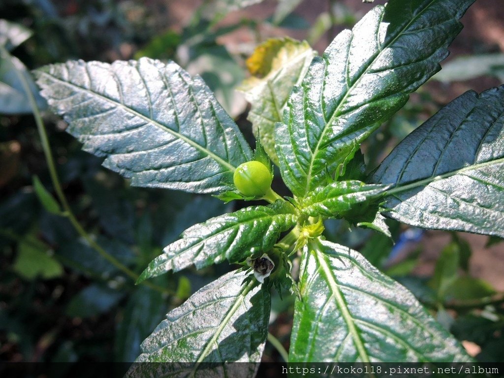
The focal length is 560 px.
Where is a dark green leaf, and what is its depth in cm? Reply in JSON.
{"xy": [148, 123], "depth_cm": 11.2}
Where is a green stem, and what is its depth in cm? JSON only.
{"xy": [278, 347], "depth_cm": 14.7}
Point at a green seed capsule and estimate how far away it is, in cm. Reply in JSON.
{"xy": [252, 179], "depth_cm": 10.0}
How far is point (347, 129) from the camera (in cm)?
10.2
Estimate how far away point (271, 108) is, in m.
0.122
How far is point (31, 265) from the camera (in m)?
0.192
